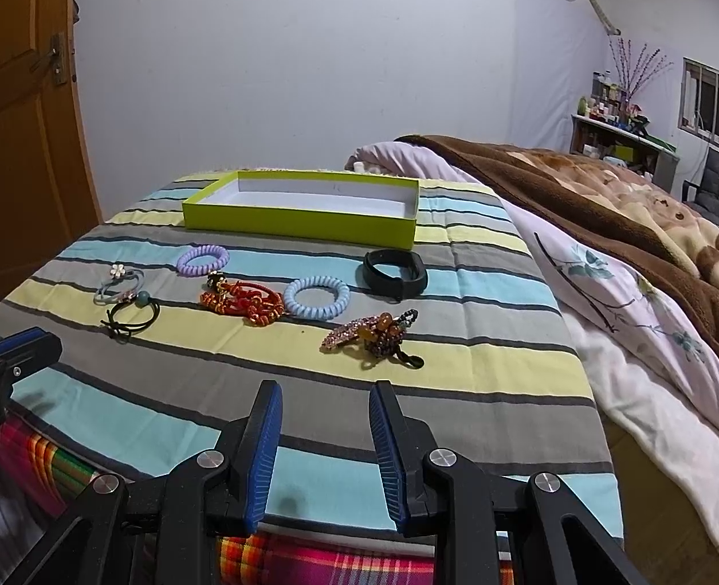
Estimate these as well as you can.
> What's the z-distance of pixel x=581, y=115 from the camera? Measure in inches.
75
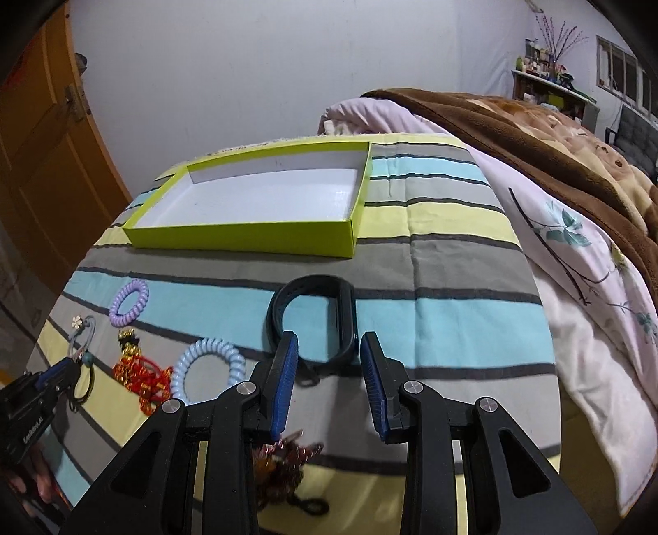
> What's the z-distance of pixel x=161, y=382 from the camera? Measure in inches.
5
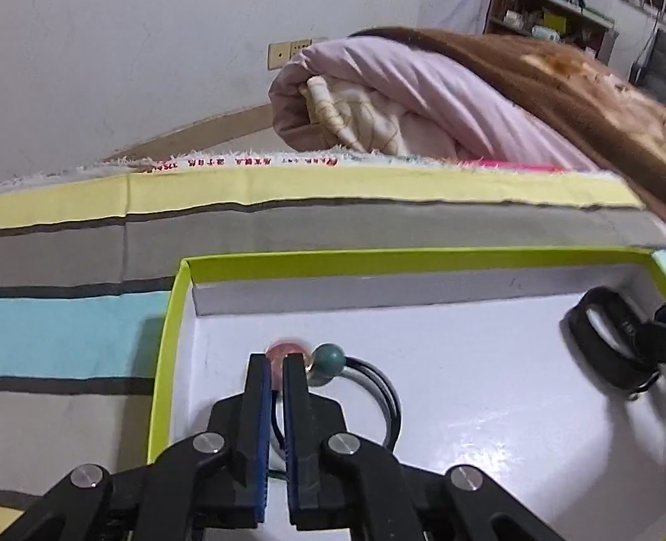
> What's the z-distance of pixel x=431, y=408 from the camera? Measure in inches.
6
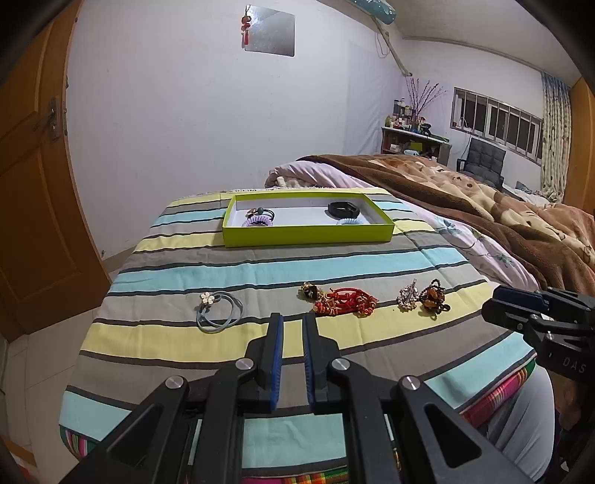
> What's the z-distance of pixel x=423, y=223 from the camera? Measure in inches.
17
